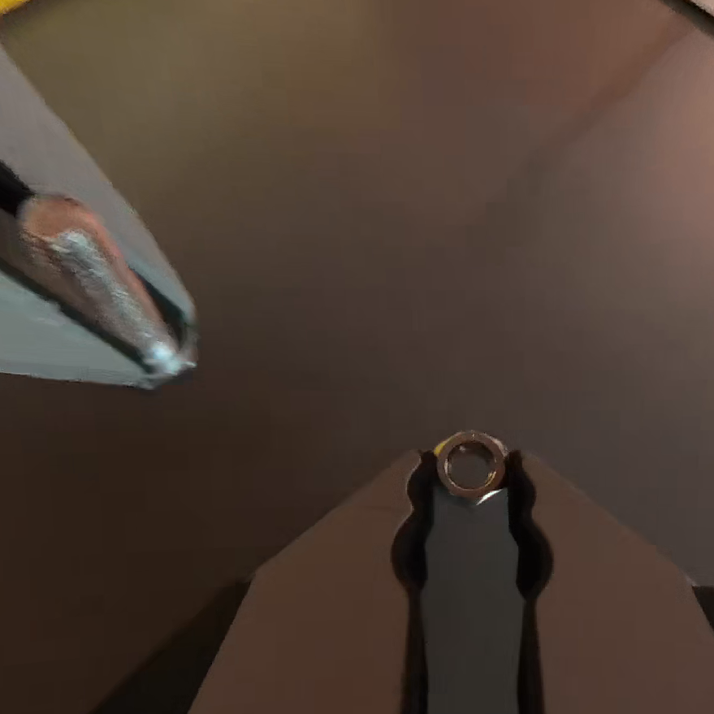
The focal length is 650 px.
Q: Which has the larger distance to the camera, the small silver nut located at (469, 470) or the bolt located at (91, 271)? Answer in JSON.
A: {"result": "small silver nut"}
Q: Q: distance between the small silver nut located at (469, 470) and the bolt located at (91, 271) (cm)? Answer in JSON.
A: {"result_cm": 8.3}
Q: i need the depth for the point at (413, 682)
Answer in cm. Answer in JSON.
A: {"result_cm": 7.2}
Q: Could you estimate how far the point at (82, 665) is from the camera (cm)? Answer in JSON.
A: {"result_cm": 17.1}
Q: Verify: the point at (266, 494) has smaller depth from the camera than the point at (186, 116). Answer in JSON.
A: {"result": true}
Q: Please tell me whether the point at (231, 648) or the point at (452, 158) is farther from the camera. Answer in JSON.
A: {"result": "point at (452, 158)"}
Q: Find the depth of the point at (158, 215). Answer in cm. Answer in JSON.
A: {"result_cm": 24.5}
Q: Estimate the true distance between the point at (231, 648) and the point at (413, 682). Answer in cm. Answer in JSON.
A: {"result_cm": 2.4}
